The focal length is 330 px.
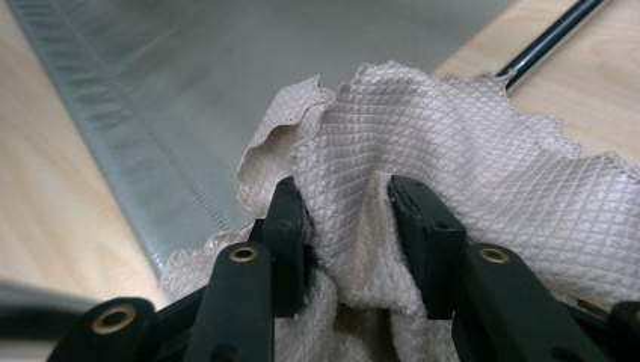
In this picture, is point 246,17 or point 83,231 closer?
point 83,231

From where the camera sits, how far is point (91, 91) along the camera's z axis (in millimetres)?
191

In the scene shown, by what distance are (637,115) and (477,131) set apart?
0.07 m

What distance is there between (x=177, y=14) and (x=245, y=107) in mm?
111

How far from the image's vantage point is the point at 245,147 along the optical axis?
146mm

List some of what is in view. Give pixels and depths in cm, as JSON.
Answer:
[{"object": "cloth", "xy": [450, 150], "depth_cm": 9.4}]

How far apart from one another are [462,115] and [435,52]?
0.07 metres

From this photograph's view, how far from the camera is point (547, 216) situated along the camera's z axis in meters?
0.08

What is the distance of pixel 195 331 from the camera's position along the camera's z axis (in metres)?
0.05

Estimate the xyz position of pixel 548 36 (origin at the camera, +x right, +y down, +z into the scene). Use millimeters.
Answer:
(102, -65, 144)

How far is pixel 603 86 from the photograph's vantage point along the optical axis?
12.9 centimetres

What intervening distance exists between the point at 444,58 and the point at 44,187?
20.1 cm

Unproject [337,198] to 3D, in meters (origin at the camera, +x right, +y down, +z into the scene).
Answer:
(0.005, 0.004, 0.085)

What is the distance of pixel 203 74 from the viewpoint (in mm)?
178

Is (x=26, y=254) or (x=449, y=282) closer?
(x=449, y=282)

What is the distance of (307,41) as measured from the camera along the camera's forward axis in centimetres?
17.6

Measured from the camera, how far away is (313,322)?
75 millimetres
